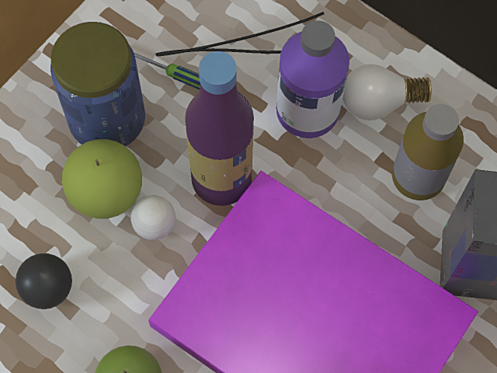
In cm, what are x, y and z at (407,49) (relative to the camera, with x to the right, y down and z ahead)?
(16.5, -14.3, 113.2)

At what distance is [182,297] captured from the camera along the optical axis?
1.005m

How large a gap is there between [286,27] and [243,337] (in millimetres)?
340

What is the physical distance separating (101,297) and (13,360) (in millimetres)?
99

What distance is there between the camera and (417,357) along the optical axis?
987 mm

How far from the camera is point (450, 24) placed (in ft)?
5.066

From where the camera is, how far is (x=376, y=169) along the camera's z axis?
42.59 inches

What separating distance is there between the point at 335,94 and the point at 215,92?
18.4 centimetres

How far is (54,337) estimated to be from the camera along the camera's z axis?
1016mm

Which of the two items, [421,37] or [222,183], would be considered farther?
[421,37]

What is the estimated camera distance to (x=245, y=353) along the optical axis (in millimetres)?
986

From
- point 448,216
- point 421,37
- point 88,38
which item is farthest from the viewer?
point 421,37

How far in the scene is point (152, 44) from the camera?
1.131 metres

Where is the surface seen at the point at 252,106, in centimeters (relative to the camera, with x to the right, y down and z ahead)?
(0.4, -8.1, 110.6)

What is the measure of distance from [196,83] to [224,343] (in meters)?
0.273

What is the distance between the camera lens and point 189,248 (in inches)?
41.33

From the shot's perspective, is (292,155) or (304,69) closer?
(304,69)

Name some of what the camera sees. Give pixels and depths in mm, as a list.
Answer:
- jar [98,83]: 965 mm
- ball [153,217]: 1017 mm
